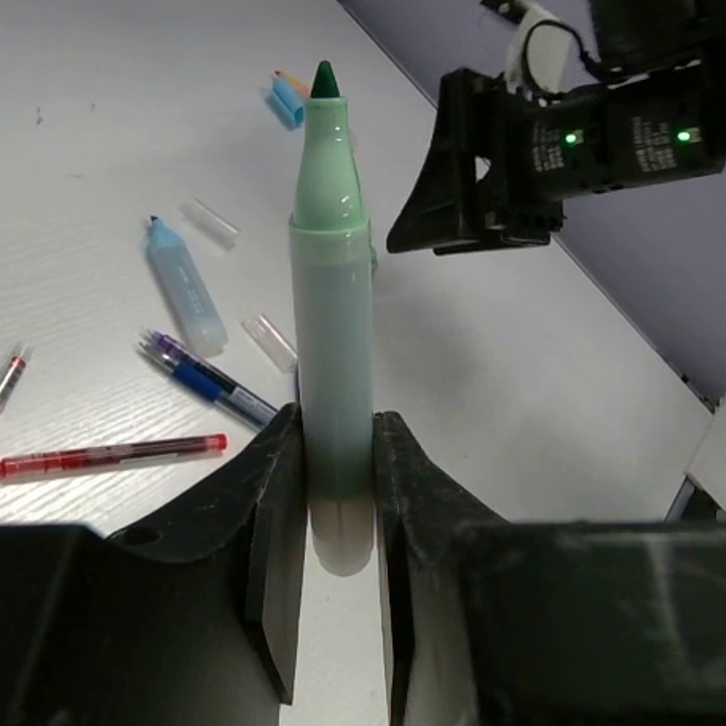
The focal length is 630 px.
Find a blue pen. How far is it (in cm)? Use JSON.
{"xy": [179, 374], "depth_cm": 35.6}
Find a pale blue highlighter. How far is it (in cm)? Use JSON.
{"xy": [182, 286], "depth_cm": 38.5}
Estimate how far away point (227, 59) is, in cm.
57.0
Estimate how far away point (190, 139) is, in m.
0.48
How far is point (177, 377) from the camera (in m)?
0.36
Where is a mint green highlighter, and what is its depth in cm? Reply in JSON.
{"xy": [332, 264], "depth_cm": 10.6}
